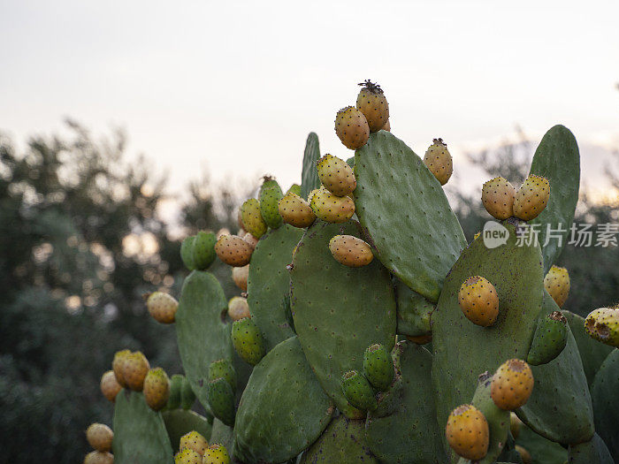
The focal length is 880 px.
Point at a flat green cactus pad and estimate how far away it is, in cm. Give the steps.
Pixel: (479, 341)
Opposite edges: (439, 424), (520, 246)
Span in the image = √((520 - 439)² + (424 - 246)²) = 196 px
True span ≈ 26.3 cm
Distance from the camera = focal length · true span / span in the image = 880 · 26.3 / 196 = 118.1 cm
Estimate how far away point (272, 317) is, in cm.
145.7
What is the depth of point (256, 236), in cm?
151.0
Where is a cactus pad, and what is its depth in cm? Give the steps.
Pixel: (406, 215)
Opposite edges: (372, 135), (438, 298)
Span in the image = √((438 - 372)² + (298 - 135)²) = 176 px
True span ≈ 26.2 cm
Distance from the camera = focal length · true span / span in the image = 880 · 26.2 / 176 = 131.0 cm
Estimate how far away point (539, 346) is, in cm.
113.3
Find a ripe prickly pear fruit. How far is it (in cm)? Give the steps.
Pixel: (468, 432)
Opposite edges: (460, 406), (475, 460)
Span in the image = √((475 - 460)² + (460 - 406)²) = 56 px
True span ≈ 6.5 cm
Distance from the camera = focal length · true span / span in the image = 880 · 6.5 / 56 = 102.1 cm
